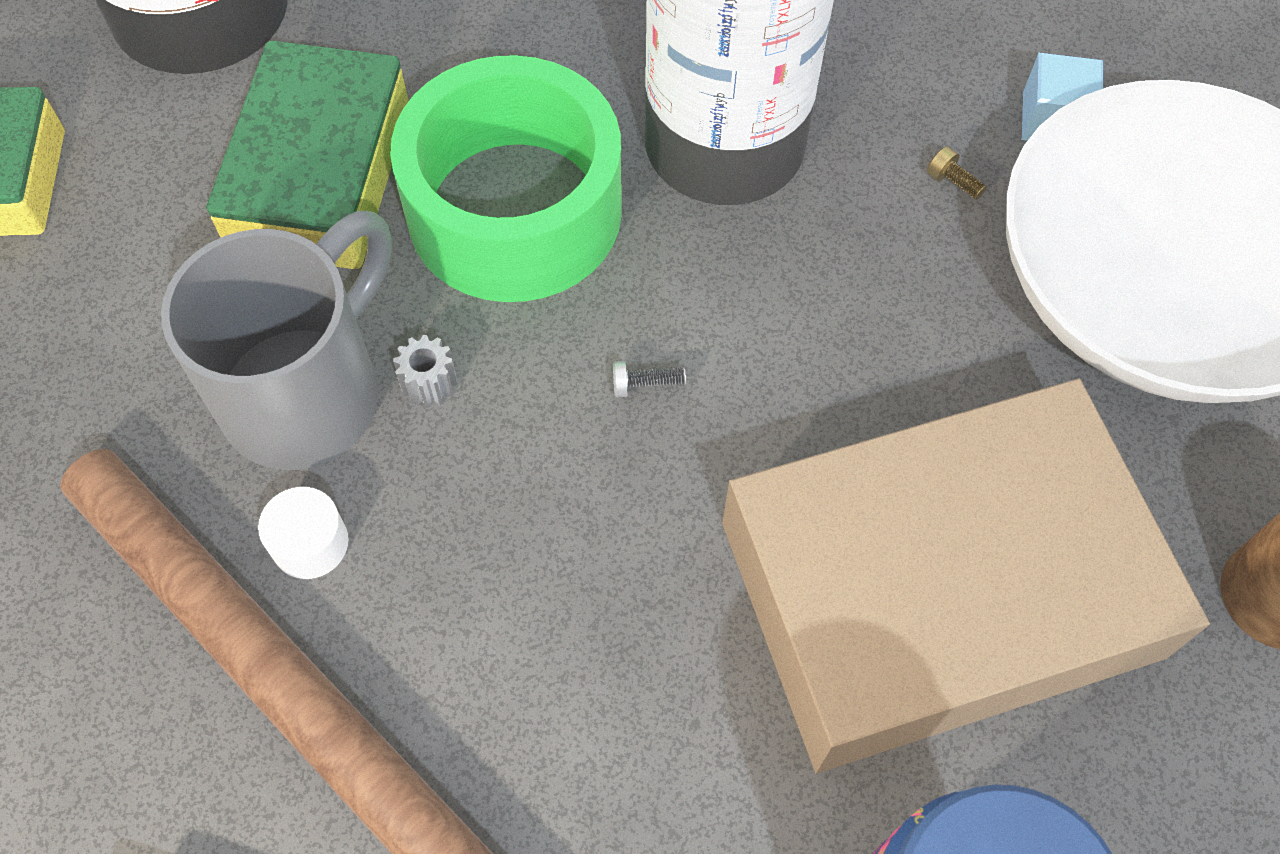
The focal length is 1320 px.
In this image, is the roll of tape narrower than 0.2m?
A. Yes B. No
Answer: A. Yes
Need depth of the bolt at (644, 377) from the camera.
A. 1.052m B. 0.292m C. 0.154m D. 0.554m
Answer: D. 0.554m
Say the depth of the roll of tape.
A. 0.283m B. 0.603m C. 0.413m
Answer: B. 0.603m
